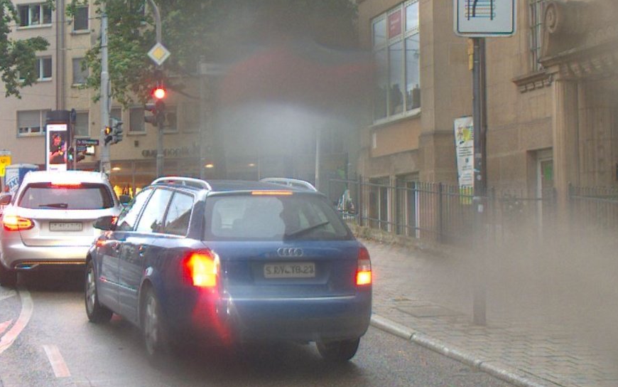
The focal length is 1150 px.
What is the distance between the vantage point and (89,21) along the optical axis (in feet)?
213

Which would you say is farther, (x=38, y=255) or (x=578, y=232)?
(x=578, y=232)

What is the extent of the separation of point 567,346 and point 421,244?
9.70 m

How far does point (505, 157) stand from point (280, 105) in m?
40.1

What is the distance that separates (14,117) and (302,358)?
5993 cm

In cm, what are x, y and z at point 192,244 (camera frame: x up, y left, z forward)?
(-37, 88, 863)

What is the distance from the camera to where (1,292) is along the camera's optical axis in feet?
46.5

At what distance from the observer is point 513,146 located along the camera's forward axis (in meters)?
20.6

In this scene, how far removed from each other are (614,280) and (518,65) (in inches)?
290

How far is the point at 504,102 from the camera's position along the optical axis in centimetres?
2102

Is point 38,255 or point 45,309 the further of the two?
point 38,255

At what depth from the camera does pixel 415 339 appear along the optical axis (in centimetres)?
1103

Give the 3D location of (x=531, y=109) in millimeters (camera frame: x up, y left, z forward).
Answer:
(1370, -3764, 20081)

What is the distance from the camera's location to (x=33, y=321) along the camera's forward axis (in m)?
11.6

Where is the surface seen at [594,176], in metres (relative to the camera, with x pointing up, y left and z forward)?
(0.25, -4.27, 17.93)

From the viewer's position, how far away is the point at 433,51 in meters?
21.5

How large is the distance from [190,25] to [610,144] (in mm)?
30280

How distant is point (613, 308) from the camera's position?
12.7m

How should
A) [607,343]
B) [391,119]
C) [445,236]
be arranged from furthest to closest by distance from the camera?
1. [391,119]
2. [445,236]
3. [607,343]

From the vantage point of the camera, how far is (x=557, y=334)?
1110 cm

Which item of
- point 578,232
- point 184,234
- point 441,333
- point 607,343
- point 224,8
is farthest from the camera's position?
point 224,8

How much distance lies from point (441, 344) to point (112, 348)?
2.91m

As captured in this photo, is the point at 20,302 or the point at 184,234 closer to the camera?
the point at 184,234
